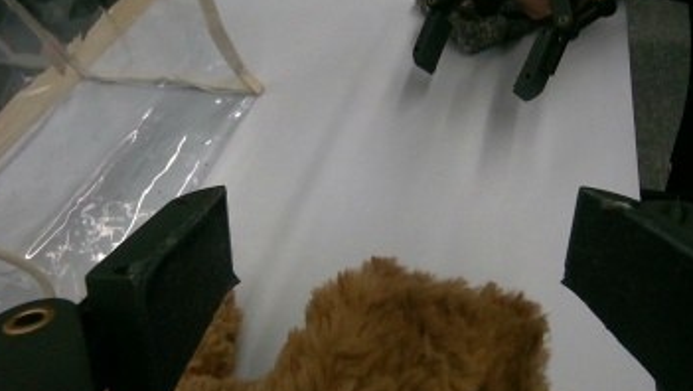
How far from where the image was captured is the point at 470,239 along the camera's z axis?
269 millimetres

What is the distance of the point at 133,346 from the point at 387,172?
9.97 inches

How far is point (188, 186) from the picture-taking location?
33.2 cm

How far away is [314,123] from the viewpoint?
1.138ft

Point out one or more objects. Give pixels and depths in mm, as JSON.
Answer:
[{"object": "furry limb", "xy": [407, 336], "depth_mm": 136}]

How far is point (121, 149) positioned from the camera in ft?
1.20

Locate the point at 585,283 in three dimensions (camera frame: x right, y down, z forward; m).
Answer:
(0.051, 0.019, 0.090)

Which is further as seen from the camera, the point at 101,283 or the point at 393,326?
the point at 393,326

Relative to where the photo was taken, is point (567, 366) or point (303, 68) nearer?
point (567, 366)

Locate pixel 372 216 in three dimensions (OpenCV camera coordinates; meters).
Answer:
(0.017, 0.014, 0.291)

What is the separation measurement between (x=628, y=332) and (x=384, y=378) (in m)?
0.07

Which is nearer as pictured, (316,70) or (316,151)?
(316,151)

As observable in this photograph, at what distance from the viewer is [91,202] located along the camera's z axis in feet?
1.11

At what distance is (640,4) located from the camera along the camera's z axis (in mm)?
1313

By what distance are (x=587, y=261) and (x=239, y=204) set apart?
259 millimetres

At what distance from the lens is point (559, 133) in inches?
11.93

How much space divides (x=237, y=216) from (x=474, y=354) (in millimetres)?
216

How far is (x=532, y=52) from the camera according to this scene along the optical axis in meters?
0.25
